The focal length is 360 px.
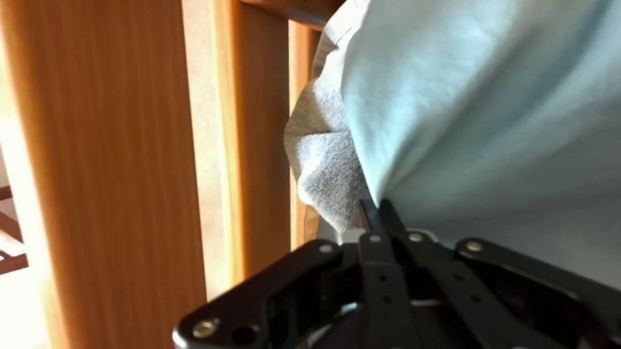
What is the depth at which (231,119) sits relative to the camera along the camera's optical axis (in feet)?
1.221

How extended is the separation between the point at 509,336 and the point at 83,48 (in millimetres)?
244

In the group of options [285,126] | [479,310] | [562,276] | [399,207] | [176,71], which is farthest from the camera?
[285,126]

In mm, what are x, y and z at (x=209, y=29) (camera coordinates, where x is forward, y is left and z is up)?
(354, 103, 147)

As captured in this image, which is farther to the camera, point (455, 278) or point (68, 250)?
point (68, 250)

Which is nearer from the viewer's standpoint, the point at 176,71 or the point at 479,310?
the point at 479,310

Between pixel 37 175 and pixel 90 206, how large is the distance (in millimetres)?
35

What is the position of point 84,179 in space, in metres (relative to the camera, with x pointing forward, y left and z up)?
(0.215, 0.138, -0.001)

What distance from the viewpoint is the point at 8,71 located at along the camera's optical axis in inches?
6.97

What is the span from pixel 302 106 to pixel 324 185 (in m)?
0.118

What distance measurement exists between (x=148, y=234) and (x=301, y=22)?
31.1 centimetres

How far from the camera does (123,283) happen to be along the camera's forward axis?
25.2 centimetres

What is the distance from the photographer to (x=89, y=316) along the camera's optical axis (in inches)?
9.09

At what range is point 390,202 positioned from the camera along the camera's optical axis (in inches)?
6.39

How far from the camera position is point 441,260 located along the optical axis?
110mm

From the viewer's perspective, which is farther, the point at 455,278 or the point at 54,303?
the point at 54,303

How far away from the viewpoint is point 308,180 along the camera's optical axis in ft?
1.158

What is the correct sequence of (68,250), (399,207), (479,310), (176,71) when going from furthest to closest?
(176,71) > (68,250) > (399,207) > (479,310)

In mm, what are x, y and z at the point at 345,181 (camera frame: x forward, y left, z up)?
(333, -30, -3)

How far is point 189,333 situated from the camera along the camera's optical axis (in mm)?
82

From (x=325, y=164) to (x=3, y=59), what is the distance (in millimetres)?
244

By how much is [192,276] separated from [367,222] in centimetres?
23.0

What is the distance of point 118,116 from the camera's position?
23.1 centimetres
